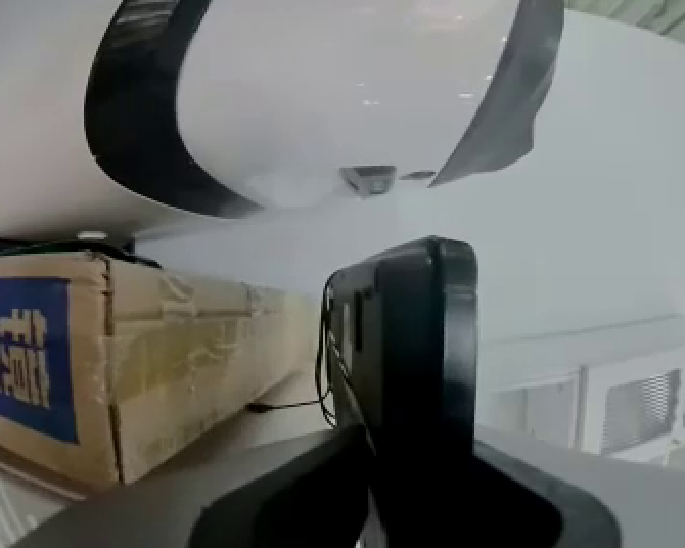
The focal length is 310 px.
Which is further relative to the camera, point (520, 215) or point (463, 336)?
point (520, 215)

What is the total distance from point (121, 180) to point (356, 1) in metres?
0.291

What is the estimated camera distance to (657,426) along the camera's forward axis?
0.459m

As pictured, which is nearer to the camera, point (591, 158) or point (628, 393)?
point (628, 393)

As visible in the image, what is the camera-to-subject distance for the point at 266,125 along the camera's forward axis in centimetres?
26.6

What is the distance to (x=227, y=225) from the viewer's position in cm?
82.4

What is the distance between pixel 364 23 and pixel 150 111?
7.51 inches

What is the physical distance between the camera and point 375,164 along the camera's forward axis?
0.348 meters

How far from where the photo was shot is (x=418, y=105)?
0.254 meters

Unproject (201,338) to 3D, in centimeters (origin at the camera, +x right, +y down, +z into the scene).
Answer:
(-12.9, 5.7, 27.3)

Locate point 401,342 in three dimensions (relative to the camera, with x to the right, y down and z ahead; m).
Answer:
(0.015, 0.018, 0.079)

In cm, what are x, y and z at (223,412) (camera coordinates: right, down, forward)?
(-12.5, 14.0, 30.1)

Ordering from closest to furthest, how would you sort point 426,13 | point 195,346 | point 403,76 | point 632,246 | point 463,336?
point 463,336, point 426,13, point 403,76, point 195,346, point 632,246

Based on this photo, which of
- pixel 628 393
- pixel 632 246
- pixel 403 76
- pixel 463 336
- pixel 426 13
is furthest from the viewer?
pixel 632 246

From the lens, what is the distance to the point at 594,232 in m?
0.696

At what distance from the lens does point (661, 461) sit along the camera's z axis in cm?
46.5

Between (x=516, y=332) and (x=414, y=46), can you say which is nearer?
(x=414, y=46)

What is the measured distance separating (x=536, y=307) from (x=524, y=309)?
3.8cm

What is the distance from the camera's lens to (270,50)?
8.31 inches

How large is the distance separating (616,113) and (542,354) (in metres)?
0.840

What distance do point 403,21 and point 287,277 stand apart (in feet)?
2.181

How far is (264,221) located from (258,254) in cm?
8.7

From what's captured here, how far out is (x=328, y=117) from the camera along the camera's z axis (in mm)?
265
